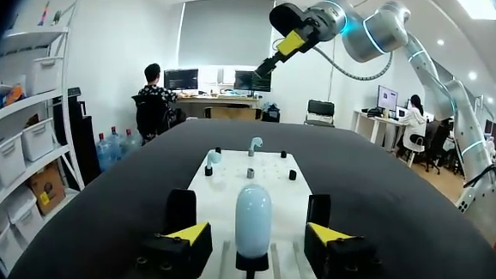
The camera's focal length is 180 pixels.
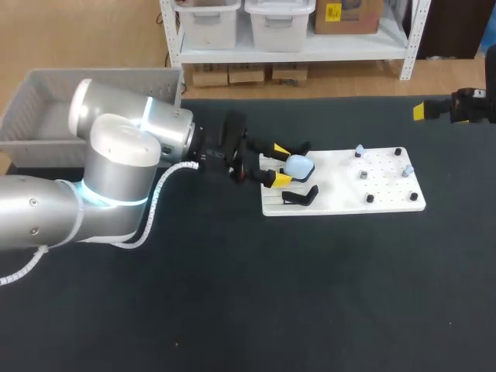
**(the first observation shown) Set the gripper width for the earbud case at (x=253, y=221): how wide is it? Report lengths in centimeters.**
2.2

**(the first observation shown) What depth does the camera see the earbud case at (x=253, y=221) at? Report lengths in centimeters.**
10.2

